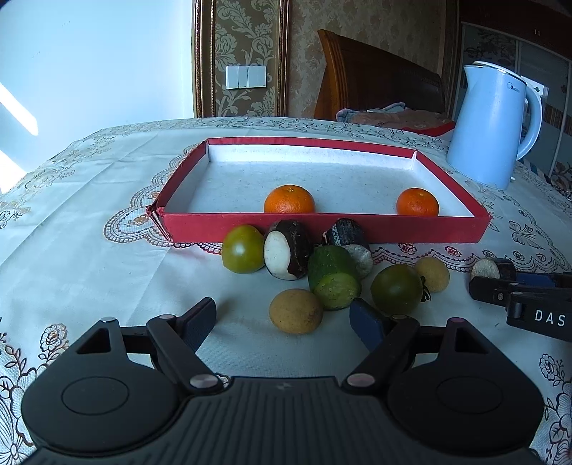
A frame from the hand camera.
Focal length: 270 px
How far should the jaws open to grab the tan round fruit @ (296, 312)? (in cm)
roughly 3.1 cm
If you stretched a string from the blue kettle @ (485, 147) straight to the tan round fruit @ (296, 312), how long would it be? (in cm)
It comes to 46.9 cm.
